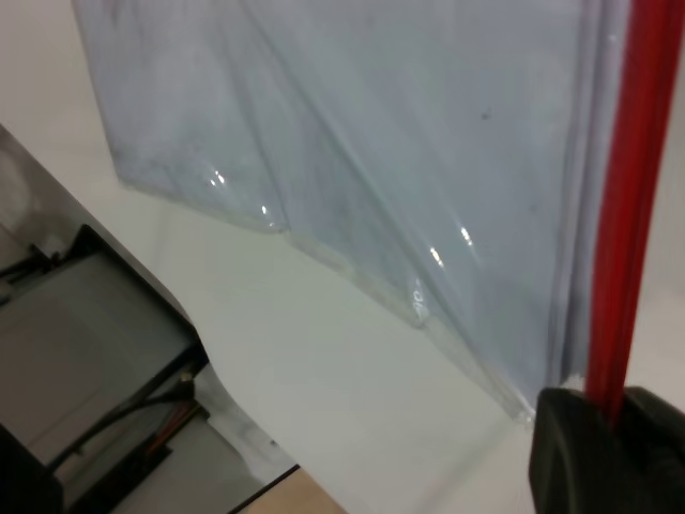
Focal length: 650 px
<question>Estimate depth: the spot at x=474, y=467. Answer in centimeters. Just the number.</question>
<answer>26.1</answer>
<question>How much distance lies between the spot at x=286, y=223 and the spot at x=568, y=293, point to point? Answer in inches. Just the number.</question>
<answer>4.0</answer>
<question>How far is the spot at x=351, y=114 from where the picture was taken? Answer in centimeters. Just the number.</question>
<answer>21.0</answer>
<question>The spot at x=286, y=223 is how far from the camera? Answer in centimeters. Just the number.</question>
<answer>24.4</answer>
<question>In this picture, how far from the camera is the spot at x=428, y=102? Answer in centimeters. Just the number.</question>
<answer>19.7</answer>
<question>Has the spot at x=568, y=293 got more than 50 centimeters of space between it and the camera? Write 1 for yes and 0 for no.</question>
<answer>0</answer>
